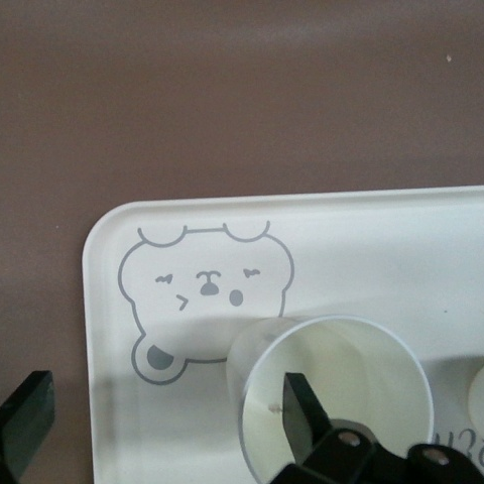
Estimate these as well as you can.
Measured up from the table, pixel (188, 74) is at 0.000 m.
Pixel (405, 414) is 0.055 m above the table.
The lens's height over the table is 0.230 m.
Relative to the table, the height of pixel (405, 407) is 0.054 m.
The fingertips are 0.061 m off the table.
